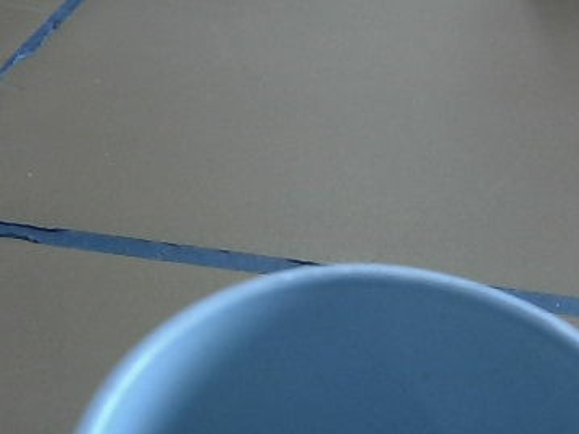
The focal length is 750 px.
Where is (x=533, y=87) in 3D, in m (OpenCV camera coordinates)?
(0.131, -0.069, 0.410)

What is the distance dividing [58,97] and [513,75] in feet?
0.797

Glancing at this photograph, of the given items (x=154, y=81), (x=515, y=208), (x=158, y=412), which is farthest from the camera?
(x=154, y=81)

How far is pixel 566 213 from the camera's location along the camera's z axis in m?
0.318

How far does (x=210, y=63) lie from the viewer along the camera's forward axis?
1.336ft

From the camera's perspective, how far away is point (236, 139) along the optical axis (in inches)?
13.68

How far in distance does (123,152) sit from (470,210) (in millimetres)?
152

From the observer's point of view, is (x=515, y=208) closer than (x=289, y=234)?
No

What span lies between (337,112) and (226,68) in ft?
0.231

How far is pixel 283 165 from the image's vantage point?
0.333m

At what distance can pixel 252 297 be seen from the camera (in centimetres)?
11.8

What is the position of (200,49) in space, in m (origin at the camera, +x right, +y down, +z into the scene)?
(-0.049, -0.092, 0.421)

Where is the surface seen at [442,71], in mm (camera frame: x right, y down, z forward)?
(84, -79, 419)

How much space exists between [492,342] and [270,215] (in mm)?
188

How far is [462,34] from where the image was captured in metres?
0.461

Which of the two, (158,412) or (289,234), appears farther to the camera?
(289,234)

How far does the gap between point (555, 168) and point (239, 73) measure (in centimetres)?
16.7

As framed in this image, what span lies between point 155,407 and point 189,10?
0.377 m

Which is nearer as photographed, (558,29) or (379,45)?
(379,45)

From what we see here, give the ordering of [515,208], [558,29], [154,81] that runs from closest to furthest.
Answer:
1. [515,208]
2. [154,81]
3. [558,29]

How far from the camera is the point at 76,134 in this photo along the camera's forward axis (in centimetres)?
34.2

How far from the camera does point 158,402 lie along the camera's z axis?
0.397 ft

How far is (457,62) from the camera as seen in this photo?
430mm
